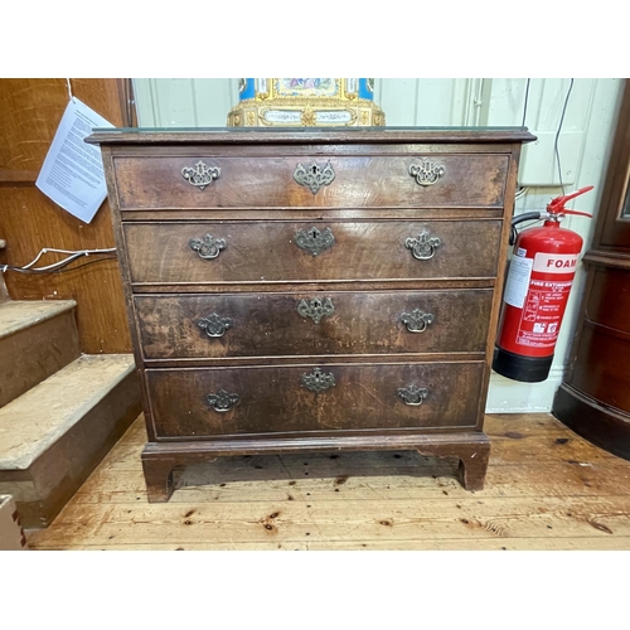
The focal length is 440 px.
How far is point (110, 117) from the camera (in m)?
1.22
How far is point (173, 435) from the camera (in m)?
1.01
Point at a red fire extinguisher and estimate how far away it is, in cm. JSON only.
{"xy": [538, 292], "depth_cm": 108.3}
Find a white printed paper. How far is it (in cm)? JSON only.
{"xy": [74, 164], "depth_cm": 123.0}
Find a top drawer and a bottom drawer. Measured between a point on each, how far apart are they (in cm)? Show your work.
Top drawer: pixel (310, 182), depth ≈ 87.5 cm
Bottom drawer: pixel (313, 397), depth ≈ 99.6 cm
Difference across the image ≈ 45.2 cm
Depth difference = 99.6 - 87.5 = 12.1 cm
Distance = √(difference across the image² + depth difference²) = √(45.2² + 12.1²) = 46.8 cm
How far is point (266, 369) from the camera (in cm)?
97.3
